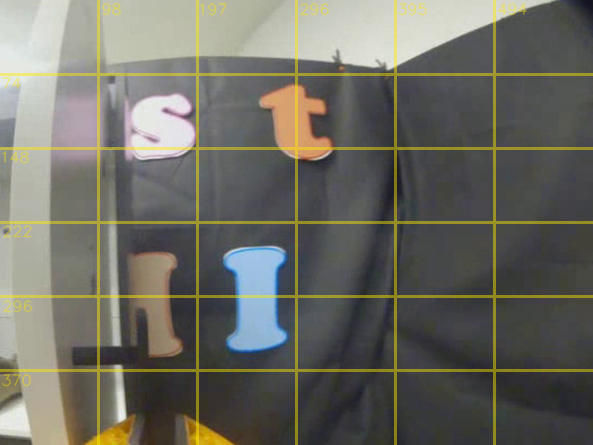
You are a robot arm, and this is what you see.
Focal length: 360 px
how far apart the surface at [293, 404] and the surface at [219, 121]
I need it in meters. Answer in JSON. {"answer_m": 0.930}
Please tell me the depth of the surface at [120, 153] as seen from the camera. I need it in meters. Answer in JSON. {"answer_m": 0.455}
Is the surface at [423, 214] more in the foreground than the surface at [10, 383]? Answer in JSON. {"answer": false}
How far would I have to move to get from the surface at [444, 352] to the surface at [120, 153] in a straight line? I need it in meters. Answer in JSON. {"answer_m": 0.884}
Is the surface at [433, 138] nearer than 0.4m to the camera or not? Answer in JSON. {"answer": false}
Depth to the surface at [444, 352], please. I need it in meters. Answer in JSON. {"answer_m": 0.829}
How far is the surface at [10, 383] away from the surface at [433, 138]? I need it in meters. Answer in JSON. {"answer_m": 1.157}
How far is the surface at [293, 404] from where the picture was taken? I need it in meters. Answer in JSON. {"answer_m": 0.904}
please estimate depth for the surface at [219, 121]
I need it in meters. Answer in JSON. {"answer_m": 0.947}
